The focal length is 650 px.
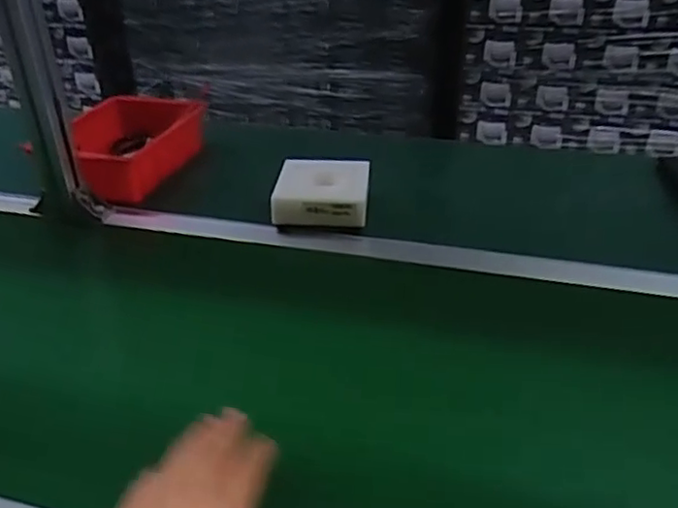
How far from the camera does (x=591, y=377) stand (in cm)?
93.4

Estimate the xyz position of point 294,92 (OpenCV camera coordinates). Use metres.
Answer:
(-0.151, -0.543, 2.183)

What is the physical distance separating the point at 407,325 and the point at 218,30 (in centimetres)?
145.0

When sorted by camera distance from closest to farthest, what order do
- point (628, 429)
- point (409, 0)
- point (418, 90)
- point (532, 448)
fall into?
point (628, 429) < point (532, 448) < point (409, 0) < point (418, 90)

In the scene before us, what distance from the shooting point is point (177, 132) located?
94.7 cm

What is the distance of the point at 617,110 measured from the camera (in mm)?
2023

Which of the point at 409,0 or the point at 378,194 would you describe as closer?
the point at 409,0

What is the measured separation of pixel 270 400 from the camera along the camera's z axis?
45.79 inches

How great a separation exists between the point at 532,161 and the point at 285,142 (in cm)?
83.6

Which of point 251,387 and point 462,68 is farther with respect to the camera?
point 462,68

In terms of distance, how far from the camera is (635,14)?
1.865 m

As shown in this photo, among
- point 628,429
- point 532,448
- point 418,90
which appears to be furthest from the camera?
point 418,90

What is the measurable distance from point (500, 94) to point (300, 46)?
2.172 feet

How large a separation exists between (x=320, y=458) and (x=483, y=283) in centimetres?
41.8

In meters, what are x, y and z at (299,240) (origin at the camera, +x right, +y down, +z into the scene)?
(-0.051, -0.017, 0.836)

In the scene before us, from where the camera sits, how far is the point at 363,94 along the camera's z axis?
83.58 inches

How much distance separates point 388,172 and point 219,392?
4.579 feet

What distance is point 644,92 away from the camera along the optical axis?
1.968m

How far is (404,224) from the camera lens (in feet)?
7.968

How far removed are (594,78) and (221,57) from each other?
1201 mm

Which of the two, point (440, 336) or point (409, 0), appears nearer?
point (440, 336)

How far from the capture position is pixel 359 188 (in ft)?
2.738

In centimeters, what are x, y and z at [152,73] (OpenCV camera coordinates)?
(-65.4, -63.6, 225.3)
